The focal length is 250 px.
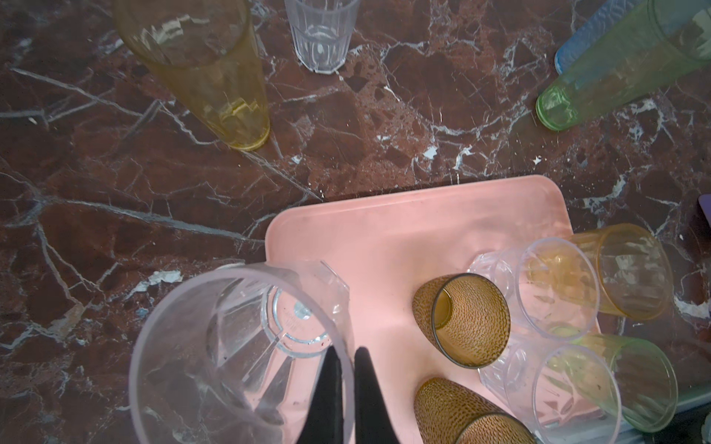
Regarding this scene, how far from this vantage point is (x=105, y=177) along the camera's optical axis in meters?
0.271

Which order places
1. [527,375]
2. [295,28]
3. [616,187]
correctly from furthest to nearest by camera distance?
[616,187] → [295,28] → [527,375]

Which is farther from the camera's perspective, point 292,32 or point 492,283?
point 292,32

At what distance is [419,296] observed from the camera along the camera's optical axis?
10.14 inches

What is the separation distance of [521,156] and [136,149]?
1.588ft

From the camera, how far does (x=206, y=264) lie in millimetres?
271

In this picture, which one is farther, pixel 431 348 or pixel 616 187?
pixel 616 187

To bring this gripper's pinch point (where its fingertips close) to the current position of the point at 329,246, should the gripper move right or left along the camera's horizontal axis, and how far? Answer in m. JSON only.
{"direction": "left", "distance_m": 0.028}

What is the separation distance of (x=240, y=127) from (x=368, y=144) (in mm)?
150

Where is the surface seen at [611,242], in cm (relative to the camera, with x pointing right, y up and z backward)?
(24.6, -2.0, -23.8)

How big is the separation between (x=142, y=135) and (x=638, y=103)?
0.705 m

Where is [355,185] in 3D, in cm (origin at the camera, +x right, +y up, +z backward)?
(0.1, 4.0, -30.8)

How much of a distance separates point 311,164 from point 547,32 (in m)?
0.424

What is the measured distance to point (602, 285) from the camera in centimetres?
22.5

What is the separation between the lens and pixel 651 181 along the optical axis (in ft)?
1.225

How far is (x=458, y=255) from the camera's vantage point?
1.012 ft

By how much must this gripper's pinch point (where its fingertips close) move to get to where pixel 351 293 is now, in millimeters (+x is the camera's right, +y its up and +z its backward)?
(-2, -26, -189)

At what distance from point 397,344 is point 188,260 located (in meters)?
0.244

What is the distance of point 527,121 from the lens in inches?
14.15

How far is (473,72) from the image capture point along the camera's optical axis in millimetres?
360

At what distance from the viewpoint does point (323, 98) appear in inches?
12.65

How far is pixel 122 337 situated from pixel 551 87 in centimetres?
58.4

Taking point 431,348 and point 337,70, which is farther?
point 337,70

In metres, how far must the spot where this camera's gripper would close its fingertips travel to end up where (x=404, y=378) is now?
0.221

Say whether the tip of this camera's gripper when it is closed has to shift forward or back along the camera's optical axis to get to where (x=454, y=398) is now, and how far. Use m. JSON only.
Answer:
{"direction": "forward", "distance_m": 0.123}

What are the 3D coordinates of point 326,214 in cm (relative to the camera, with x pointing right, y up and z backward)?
(-3.3, 0.7, -29.4)

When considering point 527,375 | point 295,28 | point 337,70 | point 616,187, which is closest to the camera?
point 527,375
